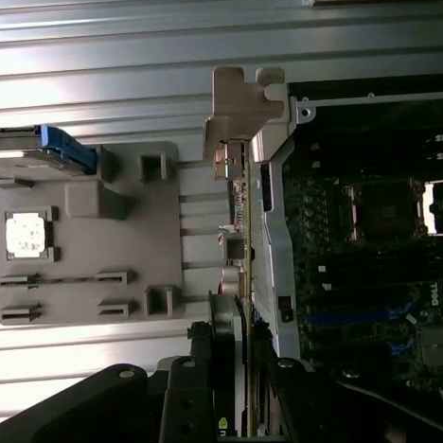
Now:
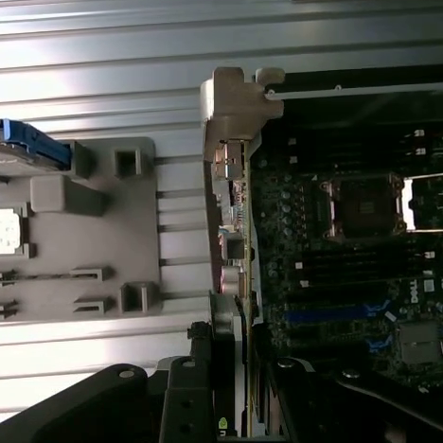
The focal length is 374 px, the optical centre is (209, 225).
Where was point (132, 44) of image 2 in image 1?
[155, 50]
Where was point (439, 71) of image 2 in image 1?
out of view
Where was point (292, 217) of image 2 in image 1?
[314, 221]
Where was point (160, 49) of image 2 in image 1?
[183, 55]
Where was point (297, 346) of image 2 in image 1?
[319, 349]
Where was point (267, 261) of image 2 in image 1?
hidden
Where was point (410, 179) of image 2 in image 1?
[431, 183]
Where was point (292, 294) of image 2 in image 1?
[315, 297]
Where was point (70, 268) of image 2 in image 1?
[94, 271]
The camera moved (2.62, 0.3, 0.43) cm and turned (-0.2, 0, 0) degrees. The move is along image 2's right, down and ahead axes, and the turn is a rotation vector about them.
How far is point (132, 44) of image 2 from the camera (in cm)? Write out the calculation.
Same point in image 1: (155, 50)
Lens distortion: small
Without the rotation = (155, 50) rotated by (0.2, 0, 0) degrees = (155, 48)
Shift in x = 155 - 132 = 23 px
Pixels from centre = 155 - 209 = -54 px
Depth = (focal length × move right - pixels from centre × move ahead) / shift = (374 × 2.62 - (-54) × 0.43) / 23 = (979.88 - (-23.22)) / 23 = 1003.1 / 23 = 43.6 cm
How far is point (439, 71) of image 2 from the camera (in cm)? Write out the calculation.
Same point in image 1: out of view, so can't triangulate
Estimated depth ≈ 27.3 cm
